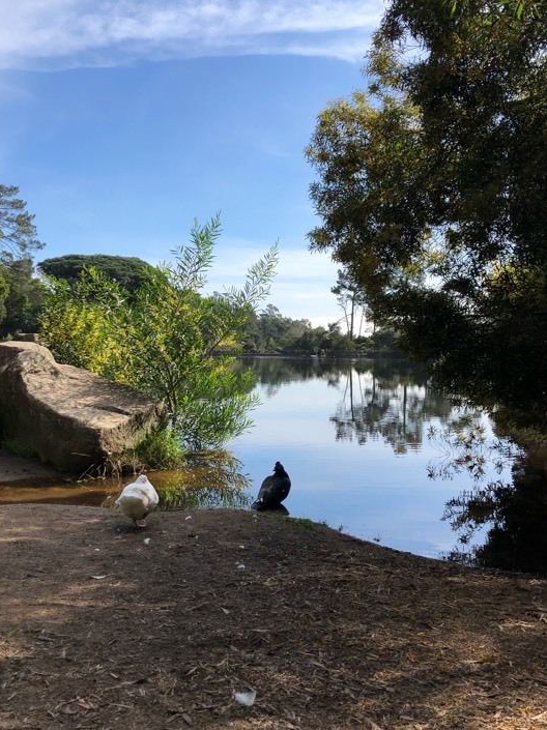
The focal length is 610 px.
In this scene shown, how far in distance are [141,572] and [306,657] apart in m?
1.72

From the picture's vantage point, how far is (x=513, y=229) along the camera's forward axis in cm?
565

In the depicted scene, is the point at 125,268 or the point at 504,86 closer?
the point at 504,86

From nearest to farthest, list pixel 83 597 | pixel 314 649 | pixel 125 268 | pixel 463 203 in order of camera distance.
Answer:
pixel 314 649
pixel 83 597
pixel 463 203
pixel 125 268

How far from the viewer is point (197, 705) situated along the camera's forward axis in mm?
2566

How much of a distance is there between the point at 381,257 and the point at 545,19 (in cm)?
286

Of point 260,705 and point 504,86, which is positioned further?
point 504,86

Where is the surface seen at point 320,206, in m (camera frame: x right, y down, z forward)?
(0.63, -2.13, 8.23)

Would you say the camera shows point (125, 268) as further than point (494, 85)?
Yes

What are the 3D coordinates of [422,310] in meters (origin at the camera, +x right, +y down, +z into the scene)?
(1.64, -0.61, 6.81)

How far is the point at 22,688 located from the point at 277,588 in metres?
1.78

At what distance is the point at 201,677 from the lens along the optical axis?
2.80m

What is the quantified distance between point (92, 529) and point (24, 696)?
9.70 ft

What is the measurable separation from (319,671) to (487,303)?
4.50 meters

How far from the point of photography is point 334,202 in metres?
8.02

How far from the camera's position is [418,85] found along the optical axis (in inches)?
249

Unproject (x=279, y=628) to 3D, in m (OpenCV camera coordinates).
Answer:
(0.03, 1.45, 3.39)

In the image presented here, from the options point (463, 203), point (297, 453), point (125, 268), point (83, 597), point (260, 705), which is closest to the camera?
point (260, 705)

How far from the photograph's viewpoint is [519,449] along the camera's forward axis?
12582mm

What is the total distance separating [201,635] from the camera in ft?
10.7

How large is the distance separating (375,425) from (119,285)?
25.2 ft

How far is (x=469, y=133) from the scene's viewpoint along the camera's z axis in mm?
5998

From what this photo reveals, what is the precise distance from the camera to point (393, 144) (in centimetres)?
777
